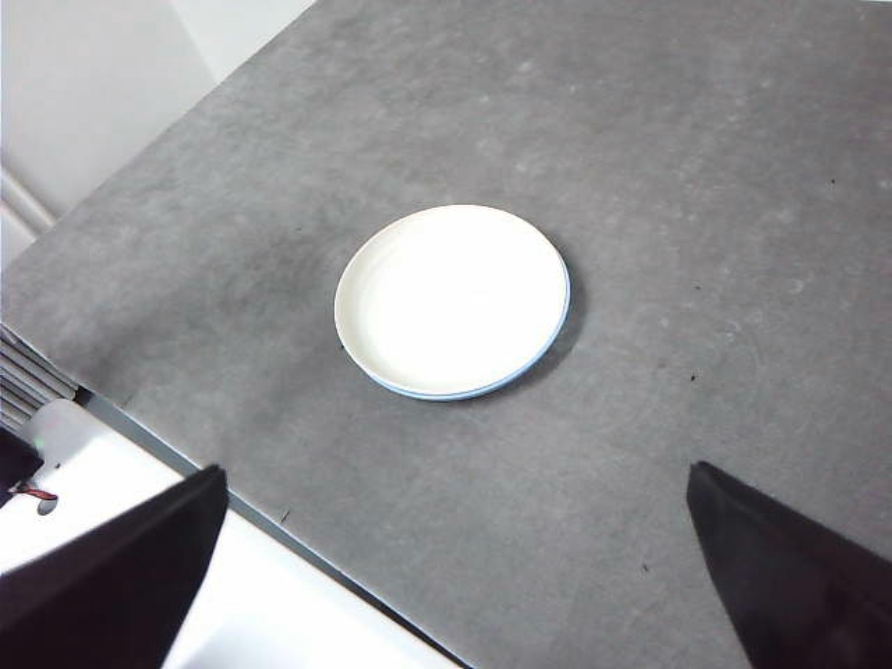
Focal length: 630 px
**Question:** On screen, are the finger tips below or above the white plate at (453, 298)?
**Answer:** Below.

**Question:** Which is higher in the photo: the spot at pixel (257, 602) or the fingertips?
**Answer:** The fingertips.

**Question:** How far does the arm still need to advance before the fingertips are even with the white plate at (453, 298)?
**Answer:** 429 mm.

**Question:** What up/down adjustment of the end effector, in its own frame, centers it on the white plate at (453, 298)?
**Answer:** 102 mm down.

